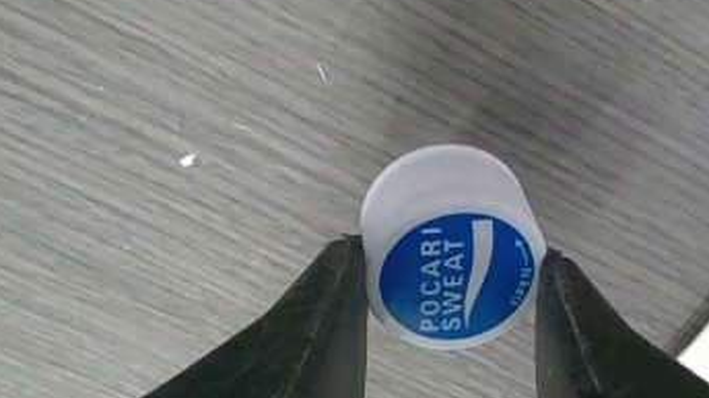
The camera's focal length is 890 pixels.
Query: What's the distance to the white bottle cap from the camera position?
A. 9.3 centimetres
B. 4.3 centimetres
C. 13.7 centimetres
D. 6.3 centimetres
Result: C
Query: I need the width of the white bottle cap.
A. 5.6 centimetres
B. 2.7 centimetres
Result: B
